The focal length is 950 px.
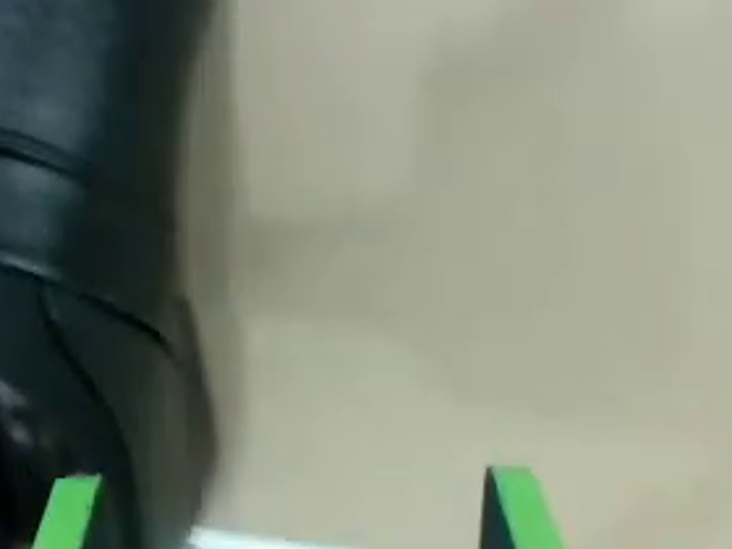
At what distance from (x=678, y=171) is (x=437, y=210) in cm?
6.1

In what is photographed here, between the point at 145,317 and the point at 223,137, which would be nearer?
the point at 145,317

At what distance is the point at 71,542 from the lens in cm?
11.9

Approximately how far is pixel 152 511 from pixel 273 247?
0.085m

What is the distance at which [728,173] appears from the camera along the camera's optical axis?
0.224 meters

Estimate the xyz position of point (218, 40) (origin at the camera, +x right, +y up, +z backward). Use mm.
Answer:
(-36, 58, -227)

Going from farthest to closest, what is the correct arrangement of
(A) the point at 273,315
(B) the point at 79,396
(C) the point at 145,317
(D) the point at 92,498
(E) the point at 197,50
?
(A) the point at 273,315 > (E) the point at 197,50 > (C) the point at 145,317 > (B) the point at 79,396 > (D) the point at 92,498

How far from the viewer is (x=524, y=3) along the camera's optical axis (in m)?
0.214

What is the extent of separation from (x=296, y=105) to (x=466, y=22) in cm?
4.7

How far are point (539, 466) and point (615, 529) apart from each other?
0.033 metres

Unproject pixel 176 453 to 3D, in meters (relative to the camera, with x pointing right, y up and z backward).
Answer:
(-0.040, -0.039, -0.198)

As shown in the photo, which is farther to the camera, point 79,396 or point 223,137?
point 223,137

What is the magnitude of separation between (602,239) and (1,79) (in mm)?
148

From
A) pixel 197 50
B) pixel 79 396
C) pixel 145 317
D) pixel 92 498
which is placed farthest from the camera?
pixel 197 50

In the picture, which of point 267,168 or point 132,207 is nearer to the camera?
point 132,207

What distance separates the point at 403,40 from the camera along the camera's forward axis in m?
0.221

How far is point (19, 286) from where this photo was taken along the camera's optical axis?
166mm

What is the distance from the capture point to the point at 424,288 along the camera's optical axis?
247mm

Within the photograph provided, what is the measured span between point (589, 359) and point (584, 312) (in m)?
0.014

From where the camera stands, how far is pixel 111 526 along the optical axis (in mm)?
136

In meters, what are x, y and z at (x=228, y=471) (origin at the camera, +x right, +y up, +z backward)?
(-0.041, -0.060, -0.279)

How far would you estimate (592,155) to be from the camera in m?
0.227

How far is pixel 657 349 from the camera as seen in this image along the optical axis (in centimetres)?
24.5
